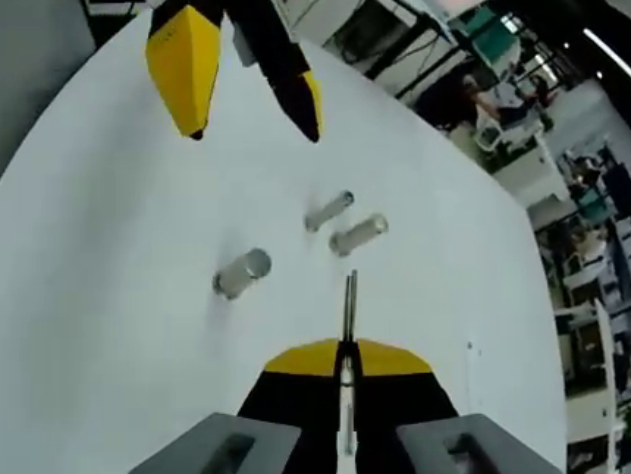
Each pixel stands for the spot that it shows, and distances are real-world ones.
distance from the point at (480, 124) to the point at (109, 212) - 2.465 meters
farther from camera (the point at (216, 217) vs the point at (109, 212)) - The point at (216, 217)
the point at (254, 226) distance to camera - 0.281 meters
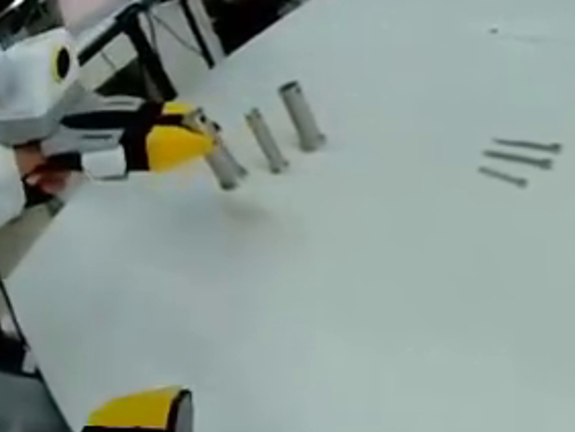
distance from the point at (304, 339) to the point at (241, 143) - 0.269 meters
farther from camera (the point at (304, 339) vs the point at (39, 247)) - The point at (39, 247)
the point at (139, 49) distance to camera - 0.864 meters
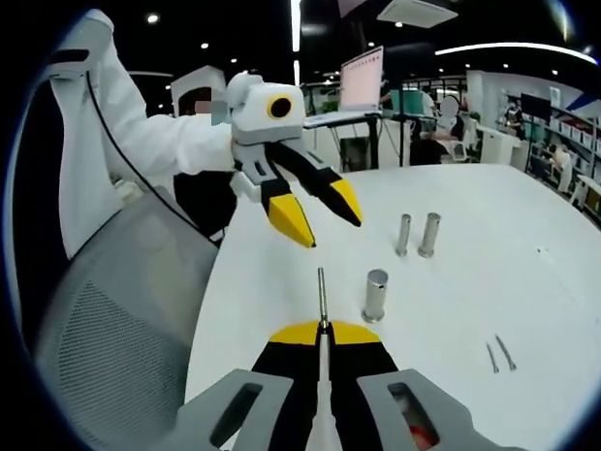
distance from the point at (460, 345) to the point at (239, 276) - 0.301 meters
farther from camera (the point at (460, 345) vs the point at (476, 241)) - The point at (476, 241)
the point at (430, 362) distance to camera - 0.134 meters
